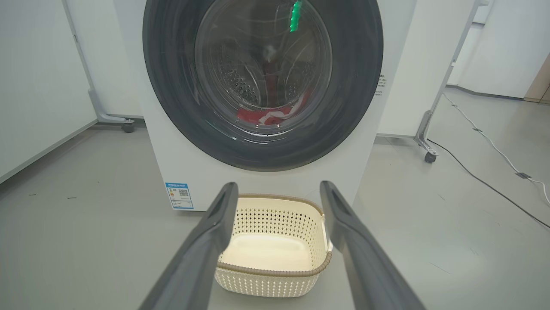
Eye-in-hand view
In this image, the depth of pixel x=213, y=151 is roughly 0.516 m.
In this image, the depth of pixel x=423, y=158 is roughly 1.141 m.
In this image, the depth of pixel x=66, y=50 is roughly 0.863 m.
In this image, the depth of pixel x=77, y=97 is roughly 0.961 m.
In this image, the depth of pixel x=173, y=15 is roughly 0.385 m.
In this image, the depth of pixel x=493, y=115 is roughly 1.915 m.
